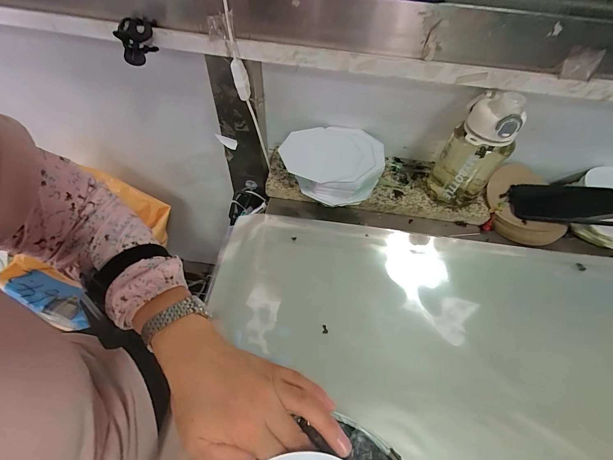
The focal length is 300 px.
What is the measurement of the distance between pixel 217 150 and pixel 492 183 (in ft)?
1.822

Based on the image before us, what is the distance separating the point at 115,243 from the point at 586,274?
2.168 ft

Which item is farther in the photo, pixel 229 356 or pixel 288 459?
pixel 229 356

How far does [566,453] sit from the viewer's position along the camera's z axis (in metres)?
0.343

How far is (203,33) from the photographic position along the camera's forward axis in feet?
1.359

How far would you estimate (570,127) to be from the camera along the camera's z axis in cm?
52.8

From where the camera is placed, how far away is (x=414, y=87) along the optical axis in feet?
1.548

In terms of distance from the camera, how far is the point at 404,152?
0.615 m

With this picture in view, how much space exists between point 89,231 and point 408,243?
423mm

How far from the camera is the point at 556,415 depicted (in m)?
0.368

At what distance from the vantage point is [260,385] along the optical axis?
0.256m

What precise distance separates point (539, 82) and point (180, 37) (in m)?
0.505

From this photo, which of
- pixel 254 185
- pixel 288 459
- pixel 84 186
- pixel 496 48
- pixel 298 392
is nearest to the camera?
pixel 288 459

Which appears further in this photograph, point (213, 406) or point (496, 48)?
point (496, 48)

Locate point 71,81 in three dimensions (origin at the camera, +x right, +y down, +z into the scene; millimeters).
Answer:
(-475, -300, 596)

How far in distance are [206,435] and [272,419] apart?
0.052 m

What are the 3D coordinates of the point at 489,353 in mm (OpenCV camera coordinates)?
(256, 172, 413)

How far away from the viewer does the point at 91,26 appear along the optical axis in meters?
0.416

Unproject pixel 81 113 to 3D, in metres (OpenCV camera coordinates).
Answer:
(-0.495, -0.258, 0.651)

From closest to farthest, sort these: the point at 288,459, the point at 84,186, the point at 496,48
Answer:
the point at 288,459 < the point at 84,186 < the point at 496,48

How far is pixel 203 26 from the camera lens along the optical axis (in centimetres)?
40.8

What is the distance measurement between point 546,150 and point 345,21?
1.524 ft

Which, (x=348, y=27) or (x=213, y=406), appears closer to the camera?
(x=213, y=406)
